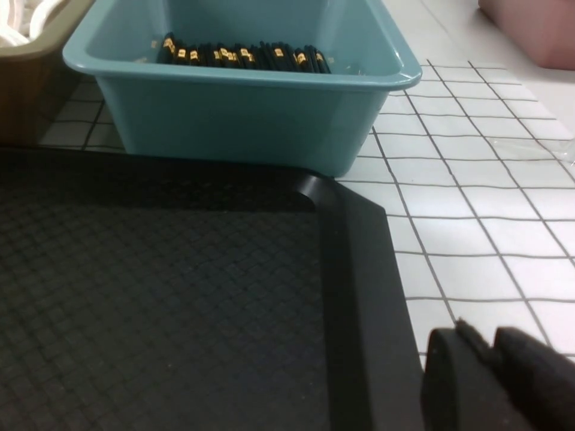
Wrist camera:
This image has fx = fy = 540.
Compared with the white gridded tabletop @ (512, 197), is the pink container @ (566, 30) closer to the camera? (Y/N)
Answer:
N
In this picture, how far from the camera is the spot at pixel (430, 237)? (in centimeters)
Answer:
The spot at pixel (430, 237) sits about 37.8 cm away.
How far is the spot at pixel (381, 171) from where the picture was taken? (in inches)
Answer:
The spot at pixel (381, 171) sits about 17.4 in away.
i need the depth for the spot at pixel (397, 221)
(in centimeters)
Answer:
39.1 cm or so.
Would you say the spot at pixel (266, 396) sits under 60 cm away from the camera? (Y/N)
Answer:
Y
